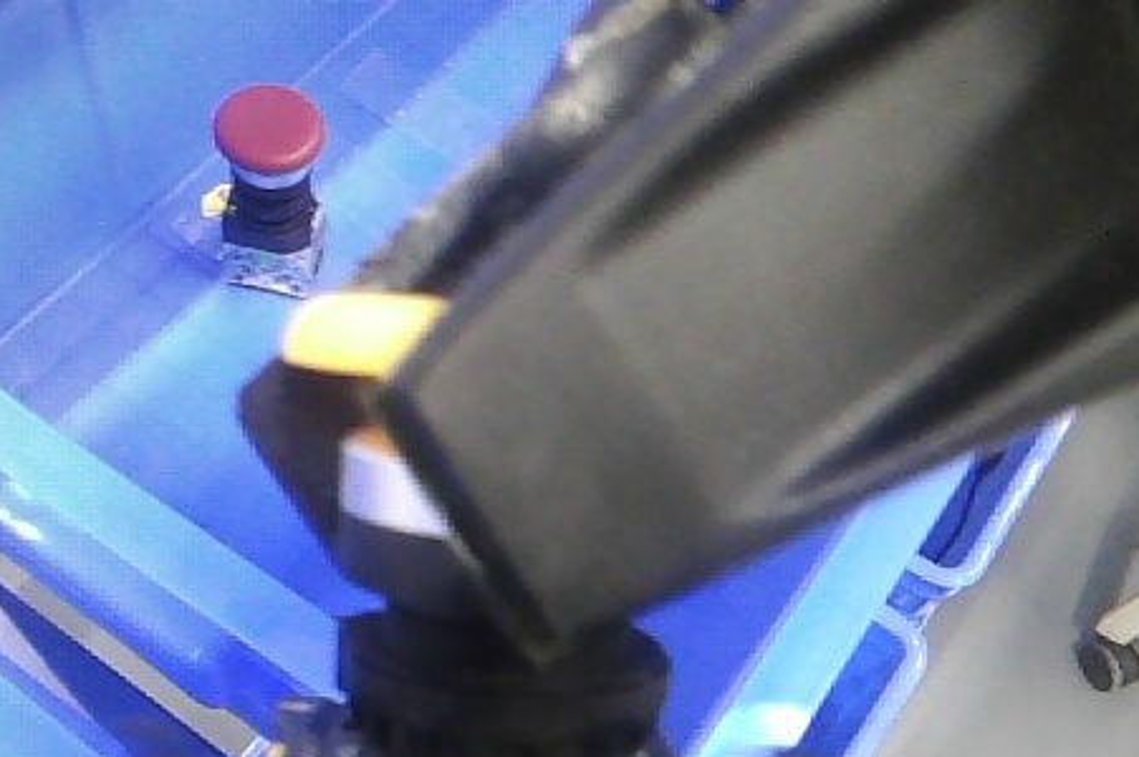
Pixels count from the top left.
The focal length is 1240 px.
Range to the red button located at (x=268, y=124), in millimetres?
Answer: 425
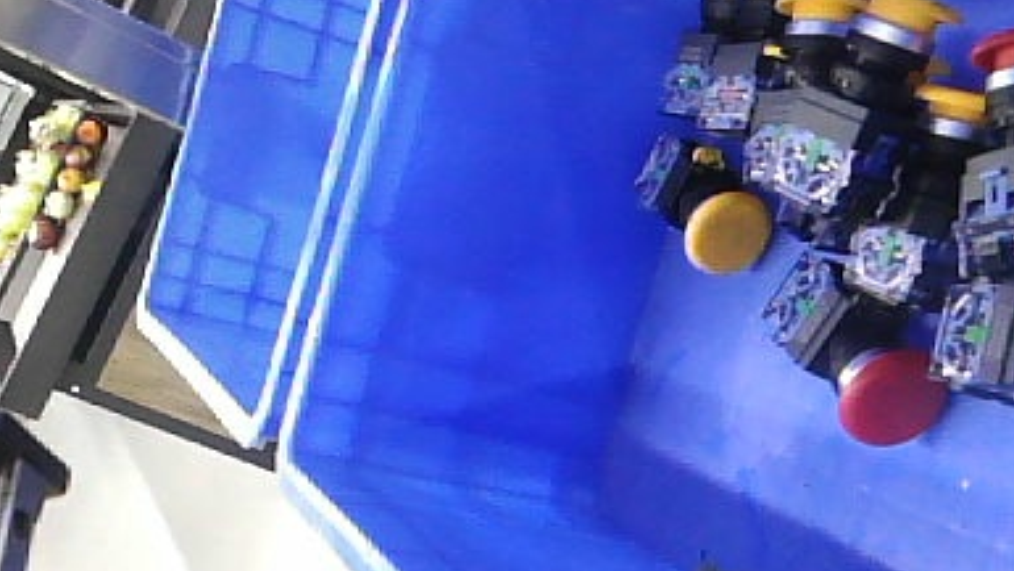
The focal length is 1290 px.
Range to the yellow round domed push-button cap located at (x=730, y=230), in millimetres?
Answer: 543
